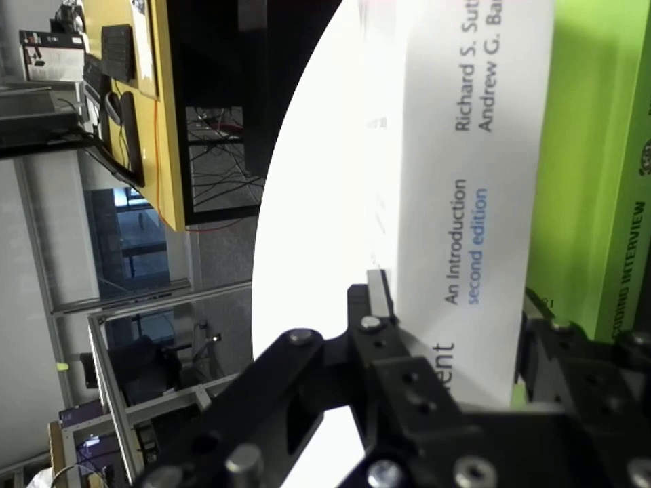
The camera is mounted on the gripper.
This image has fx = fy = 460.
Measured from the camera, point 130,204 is 3.80 m away.
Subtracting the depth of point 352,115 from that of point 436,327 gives -0.30 m.
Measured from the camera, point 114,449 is 2.41 m away.
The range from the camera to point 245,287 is 2.67 m.
